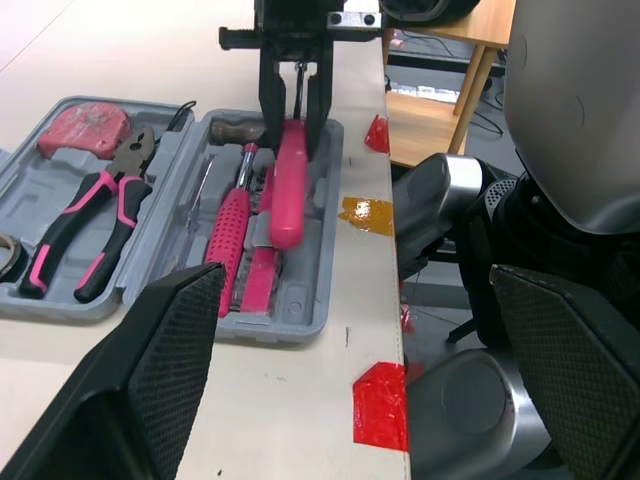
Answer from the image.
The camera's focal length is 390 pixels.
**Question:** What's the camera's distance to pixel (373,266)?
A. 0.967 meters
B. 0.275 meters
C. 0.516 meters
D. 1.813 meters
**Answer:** B.

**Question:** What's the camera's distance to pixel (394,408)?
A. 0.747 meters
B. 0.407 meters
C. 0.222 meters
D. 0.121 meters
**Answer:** C.

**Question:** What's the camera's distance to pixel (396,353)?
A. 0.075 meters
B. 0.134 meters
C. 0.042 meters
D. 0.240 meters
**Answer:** D.

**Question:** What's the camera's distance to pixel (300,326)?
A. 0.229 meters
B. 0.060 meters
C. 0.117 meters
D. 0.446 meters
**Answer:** A.

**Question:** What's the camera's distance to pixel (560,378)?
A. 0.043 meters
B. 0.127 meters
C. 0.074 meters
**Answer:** C.

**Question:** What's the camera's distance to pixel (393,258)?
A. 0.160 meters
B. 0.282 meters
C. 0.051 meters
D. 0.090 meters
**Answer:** B.

